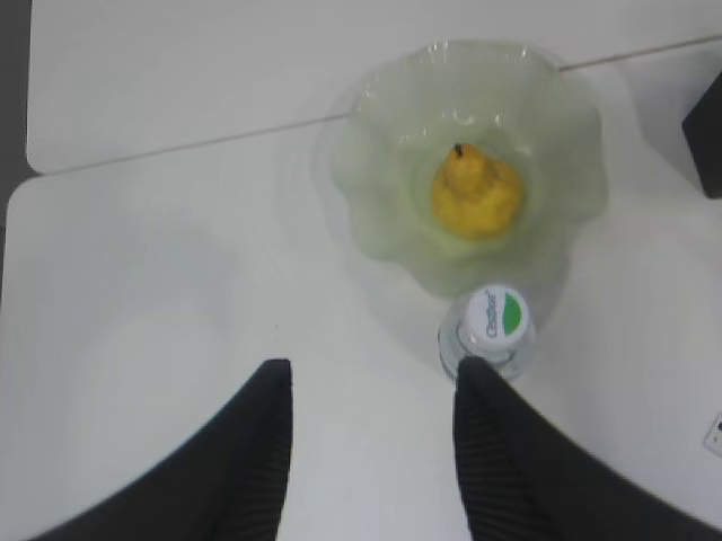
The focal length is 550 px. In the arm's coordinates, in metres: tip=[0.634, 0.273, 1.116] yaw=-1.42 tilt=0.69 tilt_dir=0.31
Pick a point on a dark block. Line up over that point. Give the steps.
Dark block: at (703, 123)
Spot straight below the gripper: (420, 422)
Offset right in the image ≈ 0.231 m
Offset up in the image ≈ 0.231 m
Image right, in the arm's axes = (cos(yaw), sin(yaw)) = (cos(-1.42), sin(-1.42)) = (0.150, -0.989)
Image up, in the arm's axes = (-sin(yaw), cos(yaw)) = (0.989, 0.150)
Move = offset right * image right + offset up * image up = 0.231 * (0.150, -0.989) + 0.231 * (0.989, 0.150) = (0.263, -0.194) m
New position = tip + move = (0.634, 0.273) + (0.263, -0.194) = (0.897, 0.079) m
Distance to move = sqrt(0.263^2 + (-0.194)^2) = 0.327 m
Lined up already (within 0.02 m)? 0.327 >= 0.02, so no
